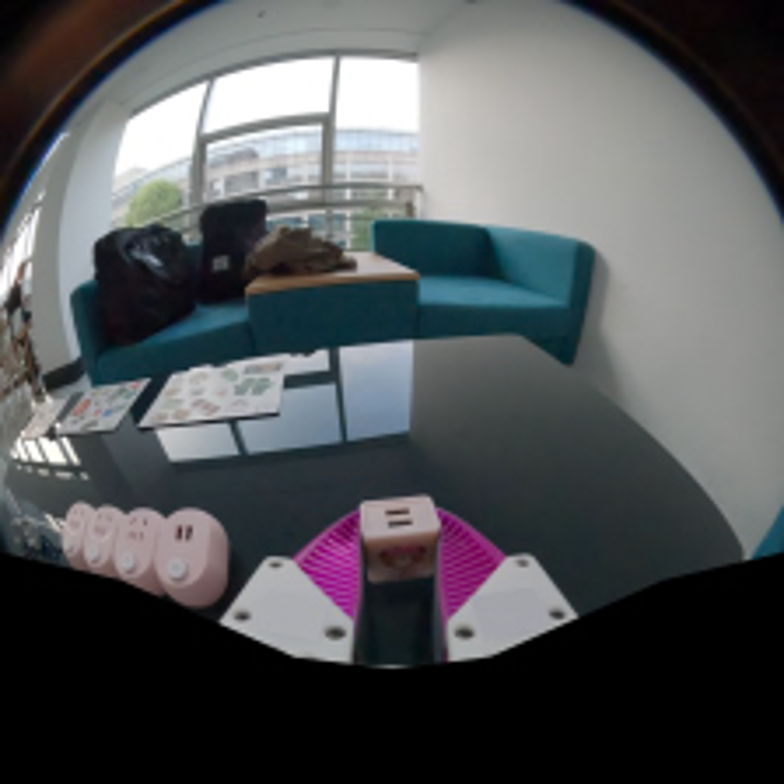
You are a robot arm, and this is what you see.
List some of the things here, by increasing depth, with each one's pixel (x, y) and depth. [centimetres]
1. sticker sheet: [243, 386], 38.0 cm
2. teal sofa: [302, 320], 74.9 cm
3. brown jacket: [285, 250], 75.4 cm
4. black backpack: [229, 232], 97.0 cm
5. teal sofa: [474, 281], 119.2 cm

